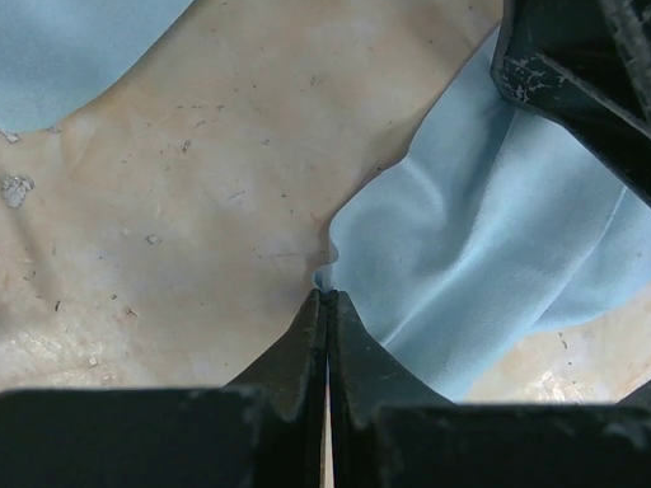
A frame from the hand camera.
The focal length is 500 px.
- Judge whether point x=463, y=176 lies more than 30 cm away from the camera.
- No
- Is point x=243, y=189 less than 30 cm from the camera?
- Yes
- If you measured from the camera, would point x=48, y=181 or point x=616, y=231 be closer?
- Point x=48, y=181
- Camera-to-point x=471, y=315 range?
- 15.5 cm
